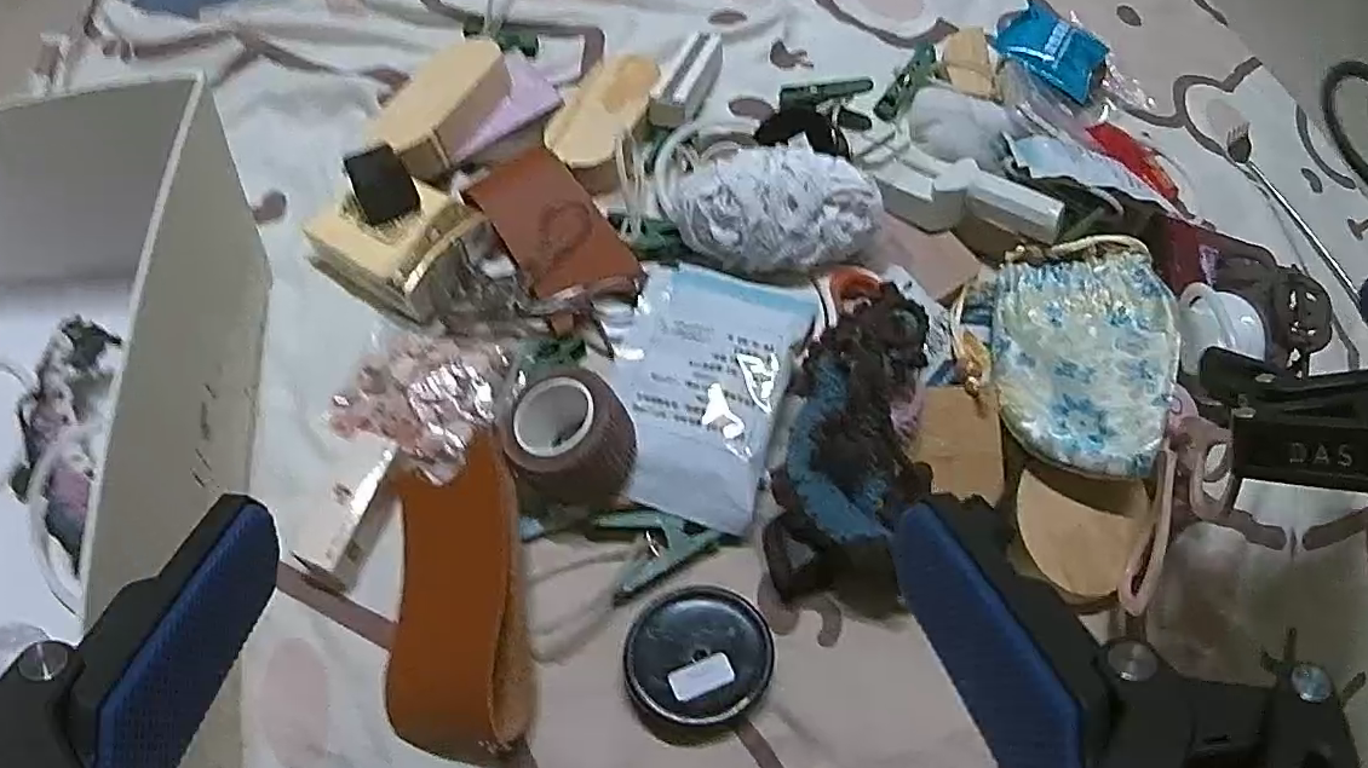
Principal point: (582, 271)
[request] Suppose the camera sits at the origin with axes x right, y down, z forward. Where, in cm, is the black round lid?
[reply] (3.6, 11.4, 21.0)
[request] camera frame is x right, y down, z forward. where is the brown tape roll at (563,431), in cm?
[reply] (-0.6, 4.5, 23.7)
